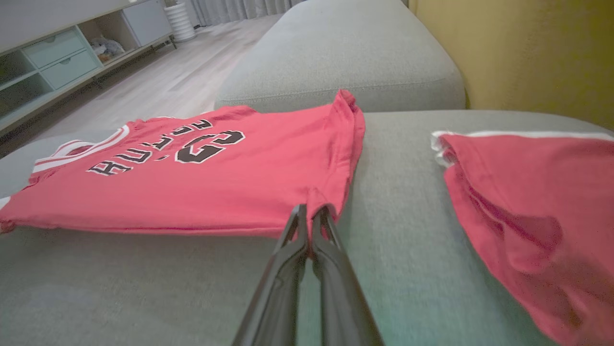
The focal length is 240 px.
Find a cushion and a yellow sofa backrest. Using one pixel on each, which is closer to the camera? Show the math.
Cushion: pixel (357, 46), depth ≈ 52.7 cm
Yellow sofa backrest: pixel (529, 47), depth ≈ 32.3 cm
Compare the depths: 32.3 < 52.7
Closer to the camera: yellow sofa backrest
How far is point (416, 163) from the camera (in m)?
0.222
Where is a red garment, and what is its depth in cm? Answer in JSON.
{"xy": [529, 179], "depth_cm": 14.3}
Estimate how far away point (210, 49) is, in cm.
224.6
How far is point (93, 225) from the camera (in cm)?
16.8
